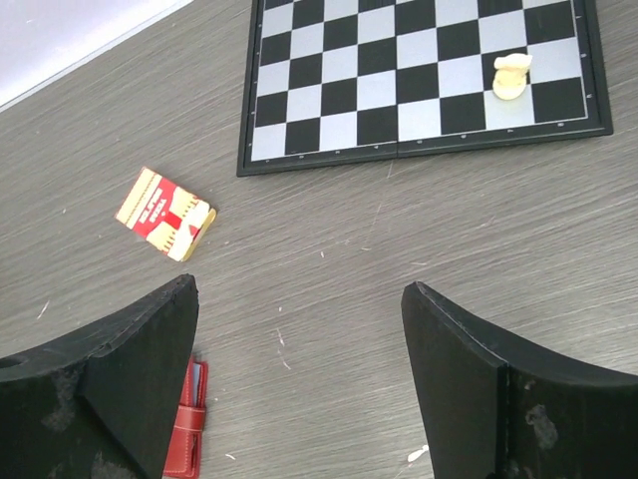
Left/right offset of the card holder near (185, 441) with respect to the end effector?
105 mm to the left

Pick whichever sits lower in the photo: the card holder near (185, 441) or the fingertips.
the card holder near (185, 441)

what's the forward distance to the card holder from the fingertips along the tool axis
23 mm

